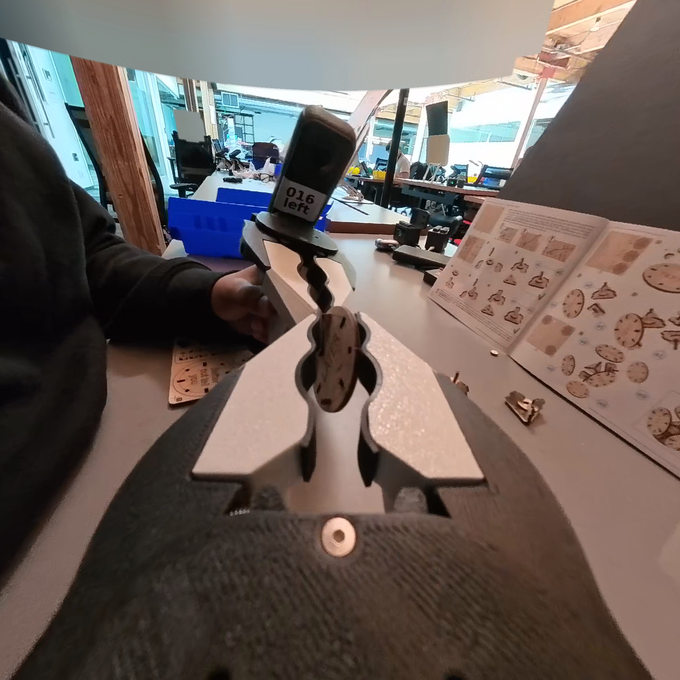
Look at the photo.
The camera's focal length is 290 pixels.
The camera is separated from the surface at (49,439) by 0.18 meters.
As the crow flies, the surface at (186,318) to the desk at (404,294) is 0.34 meters.
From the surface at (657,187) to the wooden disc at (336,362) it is 0.39 meters.
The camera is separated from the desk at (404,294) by 0.49 meters.
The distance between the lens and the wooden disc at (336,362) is 0.13 meters.
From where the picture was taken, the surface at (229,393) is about 0.09 meters away.
